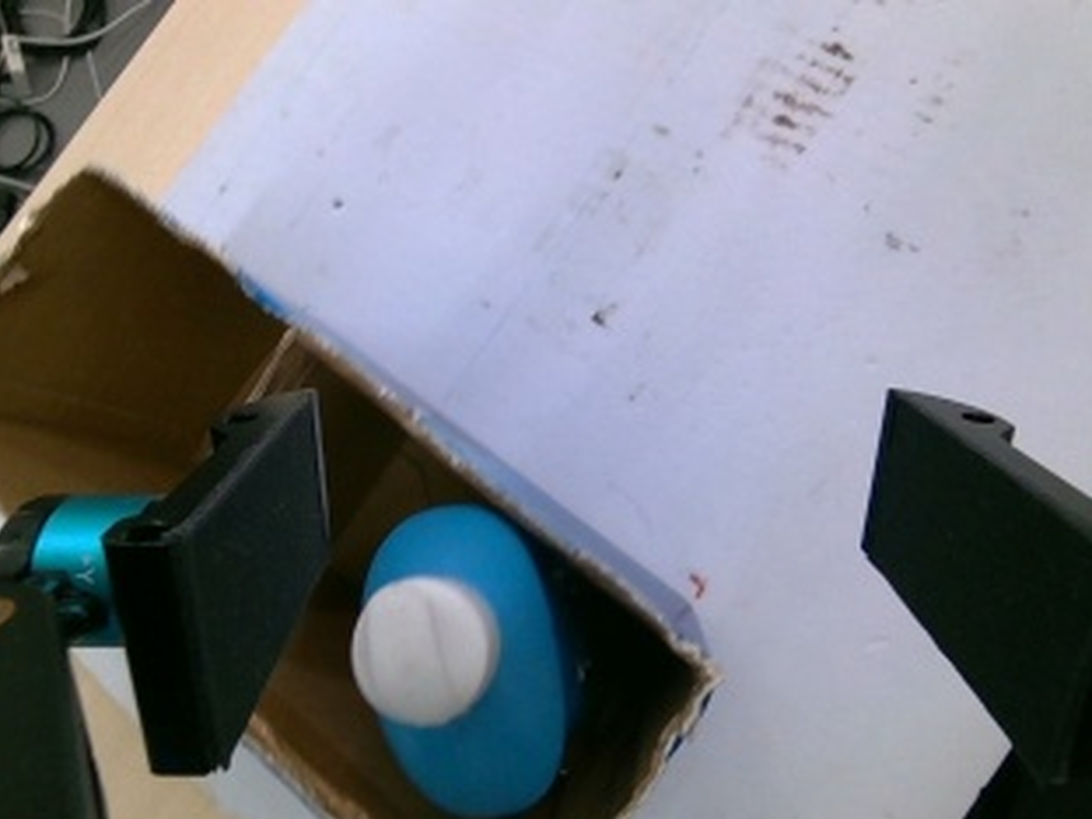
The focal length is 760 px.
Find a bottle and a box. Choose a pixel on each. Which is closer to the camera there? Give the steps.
Bottle: pixel (470, 701), depth ≈ 17.2 cm
Box: pixel (89, 369), depth ≈ 29.6 cm
Depths: 17.2 < 29.6
Answer: bottle
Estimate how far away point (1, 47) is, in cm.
123.7
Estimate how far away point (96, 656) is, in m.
0.39
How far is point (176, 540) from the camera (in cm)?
7.0
